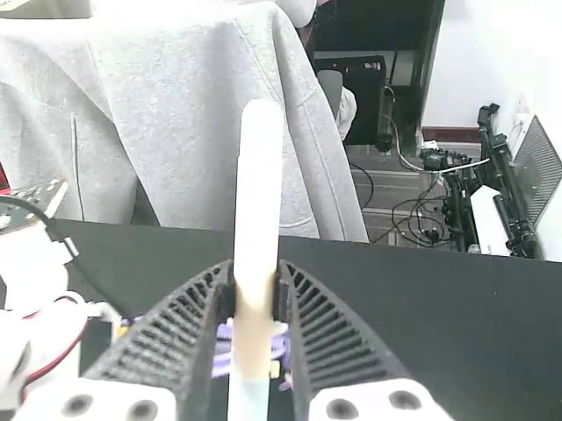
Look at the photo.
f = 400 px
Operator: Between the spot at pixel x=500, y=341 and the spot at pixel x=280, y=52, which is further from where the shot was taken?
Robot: the spot at pixel x=280, y=52
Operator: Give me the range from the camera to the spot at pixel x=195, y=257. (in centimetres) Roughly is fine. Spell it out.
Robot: fifty centimetres
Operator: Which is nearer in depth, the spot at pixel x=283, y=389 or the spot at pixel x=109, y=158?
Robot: the spot at pixel x=283, y=389
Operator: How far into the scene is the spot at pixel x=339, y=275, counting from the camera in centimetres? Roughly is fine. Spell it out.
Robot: forty-five centimetres
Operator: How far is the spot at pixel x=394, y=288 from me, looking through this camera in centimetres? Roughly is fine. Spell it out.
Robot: forty-three centimetres
